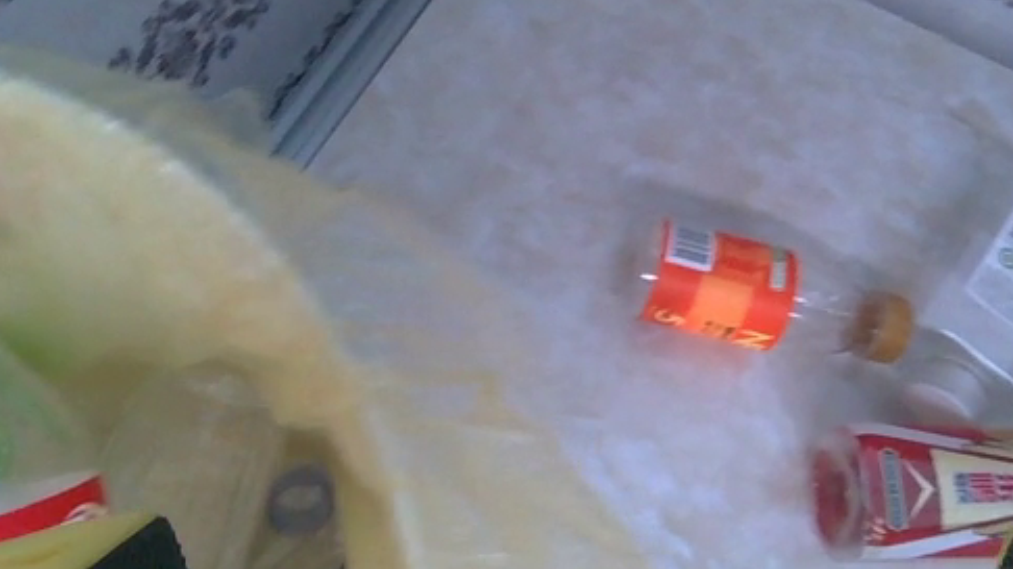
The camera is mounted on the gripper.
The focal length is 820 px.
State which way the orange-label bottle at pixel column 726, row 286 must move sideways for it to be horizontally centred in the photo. left
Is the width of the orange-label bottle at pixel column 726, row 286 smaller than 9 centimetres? yes
